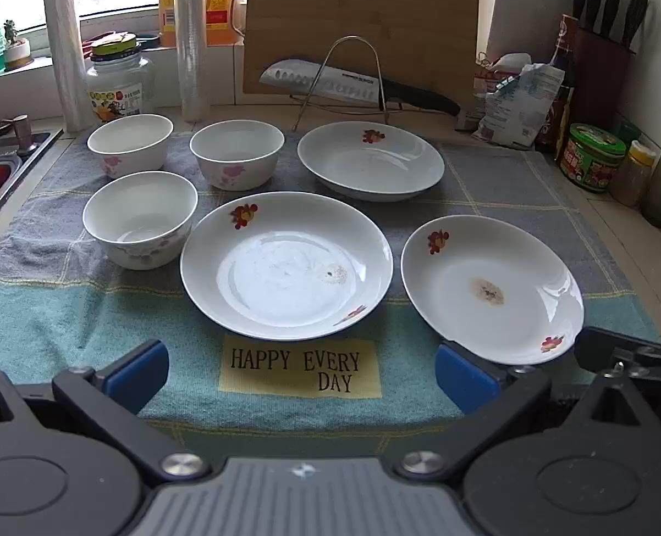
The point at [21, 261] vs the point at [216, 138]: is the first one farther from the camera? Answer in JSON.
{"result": false}

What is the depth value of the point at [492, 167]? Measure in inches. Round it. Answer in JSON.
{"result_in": 22}

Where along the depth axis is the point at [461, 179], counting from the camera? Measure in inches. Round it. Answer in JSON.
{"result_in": 21}

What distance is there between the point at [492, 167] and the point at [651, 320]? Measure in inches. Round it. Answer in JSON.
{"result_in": 12}

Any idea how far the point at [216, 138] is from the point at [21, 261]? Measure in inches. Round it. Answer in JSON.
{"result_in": 11}

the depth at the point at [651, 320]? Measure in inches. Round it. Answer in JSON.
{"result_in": 14}

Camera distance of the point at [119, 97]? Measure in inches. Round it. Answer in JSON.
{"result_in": 20}

